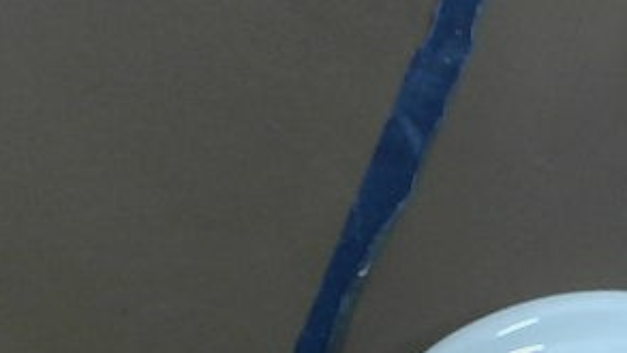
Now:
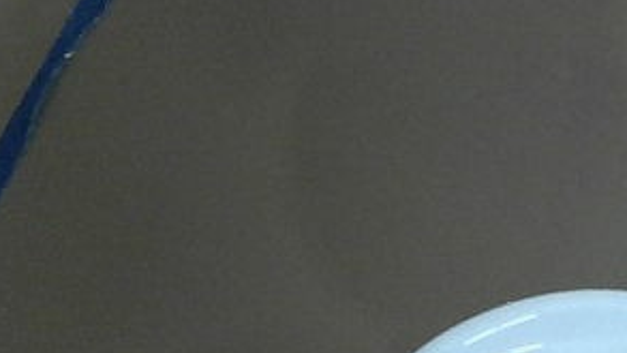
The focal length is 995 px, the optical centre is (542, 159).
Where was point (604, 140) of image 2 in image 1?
out of view
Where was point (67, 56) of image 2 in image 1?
[359, 276]
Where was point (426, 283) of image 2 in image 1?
out of view
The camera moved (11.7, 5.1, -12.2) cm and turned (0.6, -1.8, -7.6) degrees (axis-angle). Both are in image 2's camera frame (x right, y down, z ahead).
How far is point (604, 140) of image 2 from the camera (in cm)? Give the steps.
Match in image 1: out of view, so can't triangulate
Depth ~ 30.1 cm
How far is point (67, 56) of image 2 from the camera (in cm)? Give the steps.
Match in image 1: (359, 276)
Lens distortion: small
Corrected for the turn = (359, 276) rotated by (-0.6, 1.8, 7.6) degrees = (376, 263)
Parallax in x = 376 - 67 = 309 px
Pixels from centre = 376 - 542 = -166 px
Depth = (focal length * move right - pixels from centre * move ahead) / parallax = (995 * 11.7 - (-166) * (-12.2)) / 309 = (11641.5 - 2025.2) / 309 = 9616.3 / 309 = 31.1 cm
